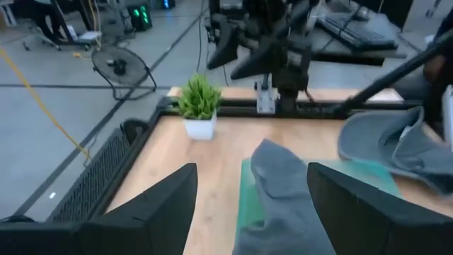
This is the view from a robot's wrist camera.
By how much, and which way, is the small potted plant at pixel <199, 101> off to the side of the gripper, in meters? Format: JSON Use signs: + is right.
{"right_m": -0.076}
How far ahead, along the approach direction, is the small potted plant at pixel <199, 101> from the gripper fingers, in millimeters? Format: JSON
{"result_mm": 403}
